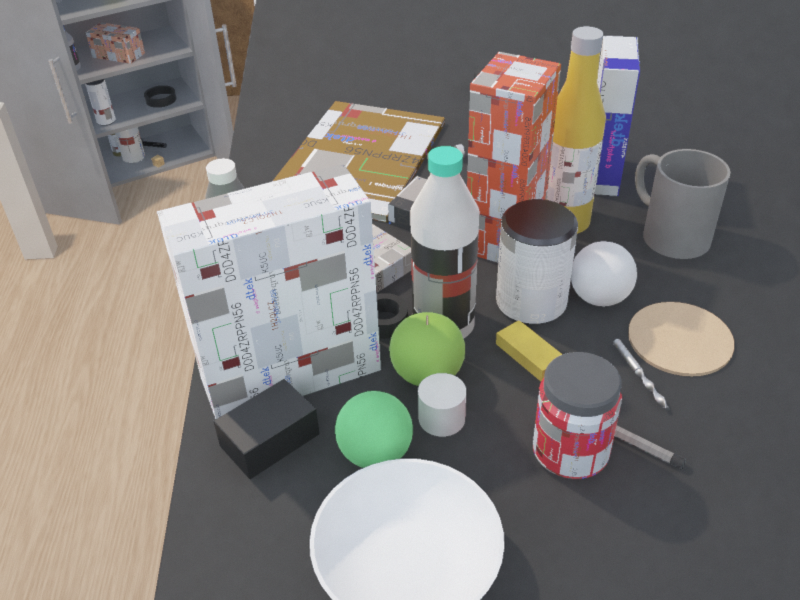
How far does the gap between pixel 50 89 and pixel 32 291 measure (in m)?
0.514

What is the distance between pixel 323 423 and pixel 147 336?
138.9cm

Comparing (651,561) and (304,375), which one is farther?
(304,375)

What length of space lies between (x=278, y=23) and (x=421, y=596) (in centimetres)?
106.7

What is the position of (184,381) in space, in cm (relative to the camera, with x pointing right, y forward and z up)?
(-49.2, 195.8, -18.6)

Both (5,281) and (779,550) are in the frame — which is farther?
(5,281)

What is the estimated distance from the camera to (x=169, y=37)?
250.2 cm

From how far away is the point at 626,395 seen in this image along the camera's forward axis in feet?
2.647

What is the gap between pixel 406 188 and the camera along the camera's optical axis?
1.017 metres

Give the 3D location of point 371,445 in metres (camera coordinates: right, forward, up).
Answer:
(-0.024, 0.709, -0.120)

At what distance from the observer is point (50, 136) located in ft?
7.405

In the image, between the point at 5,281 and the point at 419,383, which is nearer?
the point at 419,383

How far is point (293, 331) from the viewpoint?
0.759 metres

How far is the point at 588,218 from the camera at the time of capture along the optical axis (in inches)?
38.98

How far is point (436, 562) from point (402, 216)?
440mm

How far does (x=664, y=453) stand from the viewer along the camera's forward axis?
29.28 inches

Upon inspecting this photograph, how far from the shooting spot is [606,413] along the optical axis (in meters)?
0.687
